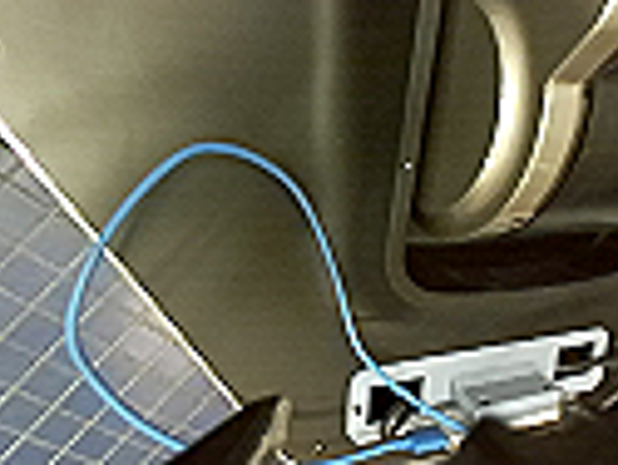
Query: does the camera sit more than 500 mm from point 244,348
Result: no
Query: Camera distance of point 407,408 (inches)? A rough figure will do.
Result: 11 in
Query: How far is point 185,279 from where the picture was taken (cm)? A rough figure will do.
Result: 22 cm
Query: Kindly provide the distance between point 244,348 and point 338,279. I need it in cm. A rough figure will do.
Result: 6 cm
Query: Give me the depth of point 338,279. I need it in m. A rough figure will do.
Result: 0.24 m
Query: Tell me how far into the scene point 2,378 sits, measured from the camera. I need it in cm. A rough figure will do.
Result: 55 cm
